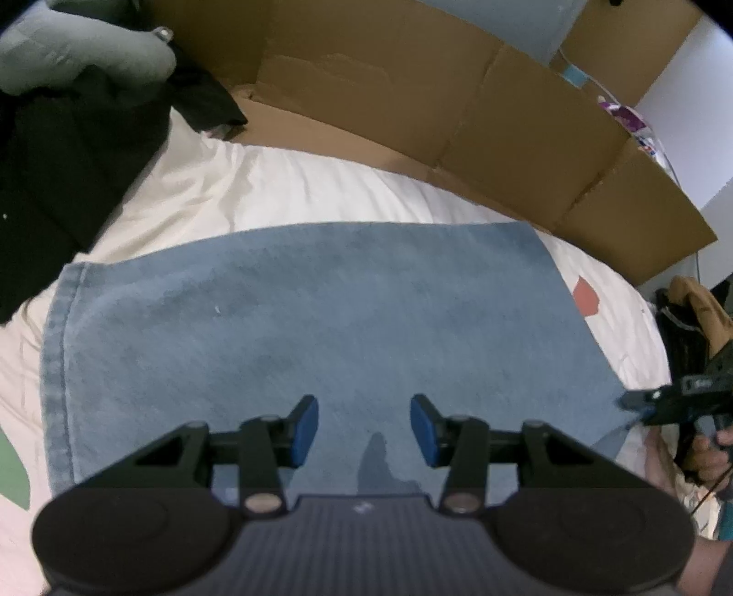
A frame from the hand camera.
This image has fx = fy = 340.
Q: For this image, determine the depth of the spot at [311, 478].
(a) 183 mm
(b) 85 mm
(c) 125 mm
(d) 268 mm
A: (a) 183 mm
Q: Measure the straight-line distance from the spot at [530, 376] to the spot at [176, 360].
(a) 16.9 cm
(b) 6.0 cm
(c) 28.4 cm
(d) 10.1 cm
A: (c) 28.4 cm
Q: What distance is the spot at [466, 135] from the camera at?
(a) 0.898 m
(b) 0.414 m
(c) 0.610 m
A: (b) 0.414 m
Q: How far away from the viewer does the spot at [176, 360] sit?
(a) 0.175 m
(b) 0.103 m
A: (a) 0.175 m
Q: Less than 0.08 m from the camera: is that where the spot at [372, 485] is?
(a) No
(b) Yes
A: (a) No
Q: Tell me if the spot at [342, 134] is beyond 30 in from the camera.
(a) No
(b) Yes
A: (a) No
